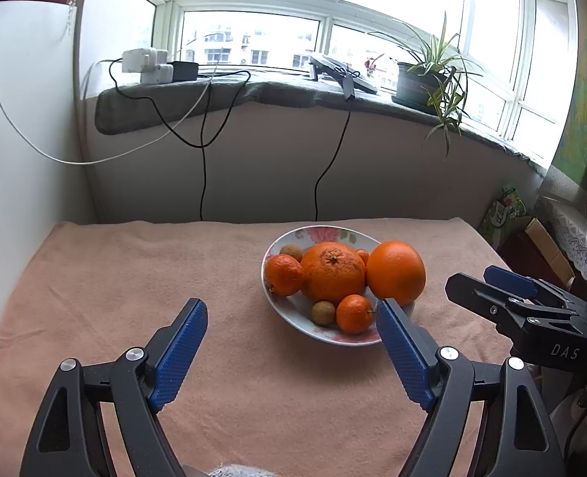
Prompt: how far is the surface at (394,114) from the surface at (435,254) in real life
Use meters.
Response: 0.30m

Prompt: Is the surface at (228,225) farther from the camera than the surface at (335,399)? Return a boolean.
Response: true

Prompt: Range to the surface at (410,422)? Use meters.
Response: 0.17m

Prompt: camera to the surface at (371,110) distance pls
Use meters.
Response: 0.45m

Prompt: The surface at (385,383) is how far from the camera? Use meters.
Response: 0.21m

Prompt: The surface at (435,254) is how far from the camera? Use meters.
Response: 0.39m

